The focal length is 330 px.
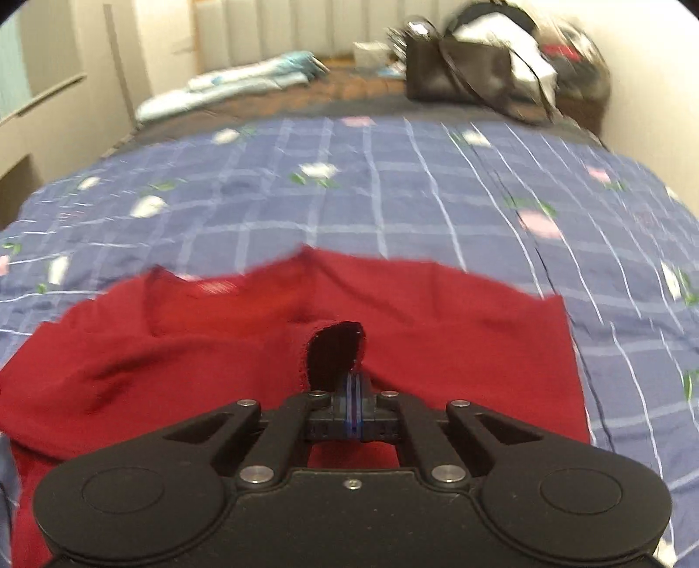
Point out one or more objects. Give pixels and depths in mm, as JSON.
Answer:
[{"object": "red garment", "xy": [459, 331], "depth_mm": 228}, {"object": "black bag", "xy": [480, 65], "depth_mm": 633}, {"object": "bedspread", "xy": [349, 205], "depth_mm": 334}]

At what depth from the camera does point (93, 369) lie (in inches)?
7.46

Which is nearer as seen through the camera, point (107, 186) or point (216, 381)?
point (216, 381)

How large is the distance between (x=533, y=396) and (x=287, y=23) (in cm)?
160.7

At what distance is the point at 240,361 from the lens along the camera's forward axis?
208 millimetres

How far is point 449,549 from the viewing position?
0.123 ft

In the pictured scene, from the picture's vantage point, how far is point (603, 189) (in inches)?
14.94

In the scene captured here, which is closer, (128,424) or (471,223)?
(128,424)

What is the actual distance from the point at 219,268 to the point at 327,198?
139mm

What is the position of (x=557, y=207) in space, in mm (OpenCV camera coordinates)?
(250, -115, 334)

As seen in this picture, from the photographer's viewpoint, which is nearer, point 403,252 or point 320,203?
point 403,252

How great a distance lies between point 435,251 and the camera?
0.946 feet

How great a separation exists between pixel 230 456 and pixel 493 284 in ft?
0.807

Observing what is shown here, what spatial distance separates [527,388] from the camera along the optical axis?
0.190m

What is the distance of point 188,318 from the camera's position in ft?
0.833

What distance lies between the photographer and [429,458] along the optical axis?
0.201ft

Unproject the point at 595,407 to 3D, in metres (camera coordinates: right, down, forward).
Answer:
(0.182, 0.080, 0.187)

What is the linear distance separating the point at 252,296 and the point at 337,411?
0.625ft
